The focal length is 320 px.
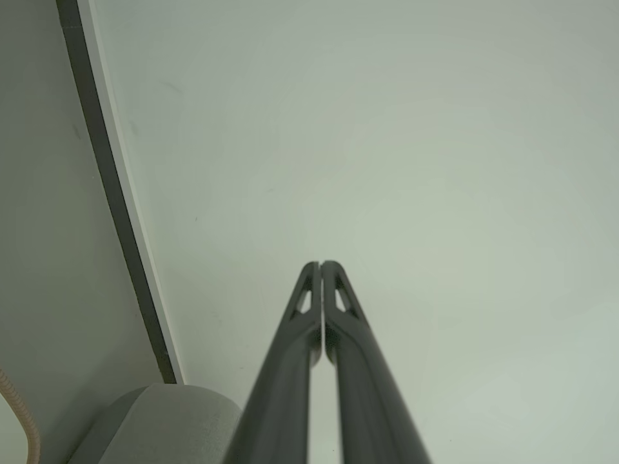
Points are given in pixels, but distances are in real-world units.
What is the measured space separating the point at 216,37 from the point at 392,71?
12.76 inches

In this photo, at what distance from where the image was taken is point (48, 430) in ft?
1.79

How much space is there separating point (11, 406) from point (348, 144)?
0.65 m

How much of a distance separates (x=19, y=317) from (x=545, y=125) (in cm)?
101.1

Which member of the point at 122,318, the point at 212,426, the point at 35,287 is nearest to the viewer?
the point at 35,287

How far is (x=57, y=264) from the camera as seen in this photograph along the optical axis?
58.1cm

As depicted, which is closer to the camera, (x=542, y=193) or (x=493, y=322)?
(x=542, y=193)

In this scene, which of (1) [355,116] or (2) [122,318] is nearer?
(1) [355,116]

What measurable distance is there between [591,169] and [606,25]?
26.5 centimetres

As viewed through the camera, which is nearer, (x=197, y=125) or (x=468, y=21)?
(x=468, y=21)

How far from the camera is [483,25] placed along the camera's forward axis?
1.780ft

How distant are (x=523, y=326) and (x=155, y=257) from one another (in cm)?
96.5

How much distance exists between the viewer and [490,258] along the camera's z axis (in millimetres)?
725

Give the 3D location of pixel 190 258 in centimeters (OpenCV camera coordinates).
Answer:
(-29.0, 6.4, 77.0)

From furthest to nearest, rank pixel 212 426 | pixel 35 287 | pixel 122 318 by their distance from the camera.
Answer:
pixel 122 318 → pixel 212 426 → pixel 35 287

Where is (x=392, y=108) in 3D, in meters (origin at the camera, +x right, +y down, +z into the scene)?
(0.160, -0.237, 0.609)

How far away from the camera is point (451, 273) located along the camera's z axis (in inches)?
29.42

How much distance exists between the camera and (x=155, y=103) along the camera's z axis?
0.63 metres

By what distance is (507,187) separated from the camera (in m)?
0.65

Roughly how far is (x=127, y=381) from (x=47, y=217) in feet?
1.52

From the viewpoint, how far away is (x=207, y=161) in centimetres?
67.0

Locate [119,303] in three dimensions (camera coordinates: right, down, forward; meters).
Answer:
(-0.463, 0.176, 0.759)

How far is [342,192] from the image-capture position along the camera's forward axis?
0.68 m
